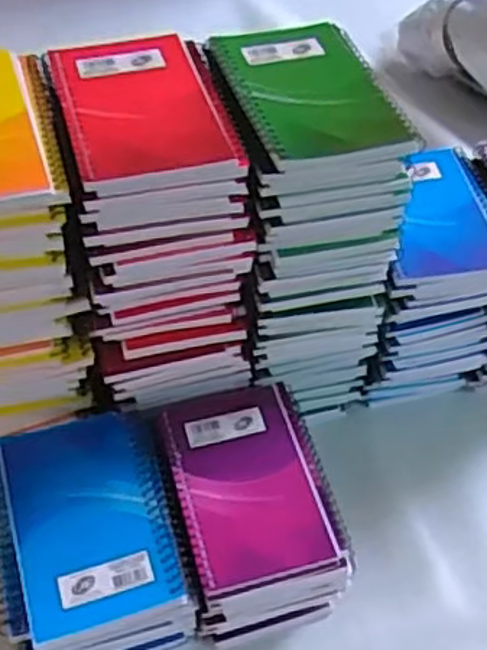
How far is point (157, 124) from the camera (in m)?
0.47
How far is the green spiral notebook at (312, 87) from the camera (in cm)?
49.2
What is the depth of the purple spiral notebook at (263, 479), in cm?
52.1
